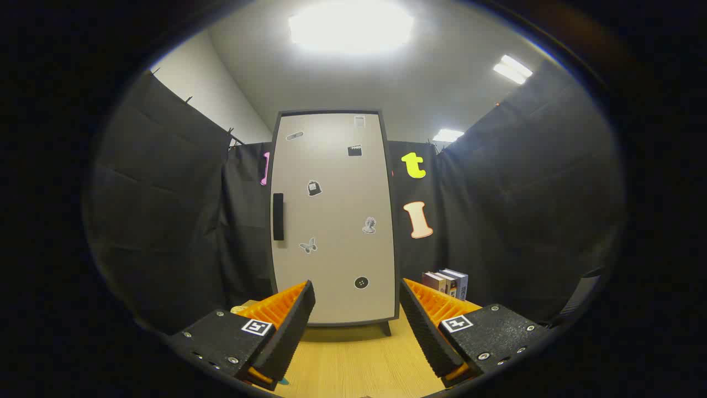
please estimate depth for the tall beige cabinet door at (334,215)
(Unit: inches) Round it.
approximately 20 in
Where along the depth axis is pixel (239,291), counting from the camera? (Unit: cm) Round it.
approximately 90 cm
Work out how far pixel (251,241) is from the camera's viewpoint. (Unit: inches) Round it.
approximately 40 in
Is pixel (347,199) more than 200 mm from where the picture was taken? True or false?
true
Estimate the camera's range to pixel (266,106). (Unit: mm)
approximately 2142 mm
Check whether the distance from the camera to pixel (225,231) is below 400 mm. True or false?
false
